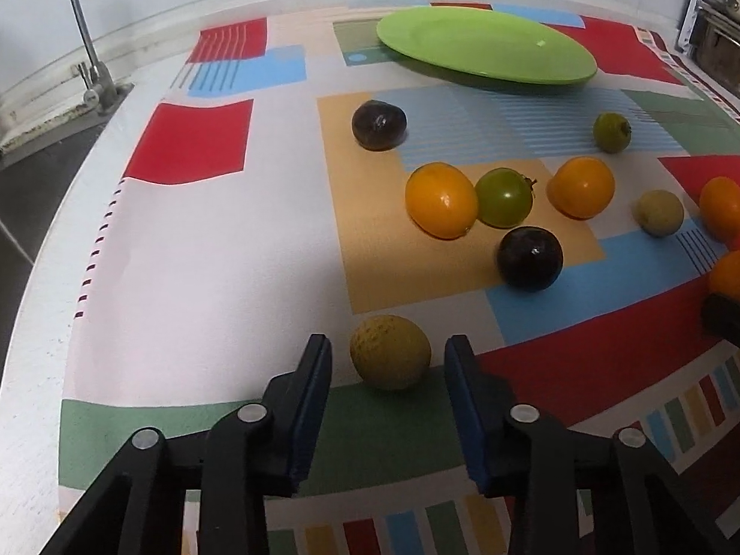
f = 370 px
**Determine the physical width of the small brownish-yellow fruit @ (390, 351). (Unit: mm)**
I'd say 26 millimetres.

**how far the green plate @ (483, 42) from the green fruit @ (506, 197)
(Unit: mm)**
About 257 millimetres.

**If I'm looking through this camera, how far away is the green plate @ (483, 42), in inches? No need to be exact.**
Somewhere near 13 inches.

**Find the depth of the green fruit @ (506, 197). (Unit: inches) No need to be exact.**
I'd estimate 6 inches.

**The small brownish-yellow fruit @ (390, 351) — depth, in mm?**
Roughly 112 millimetres from the viewpoint.

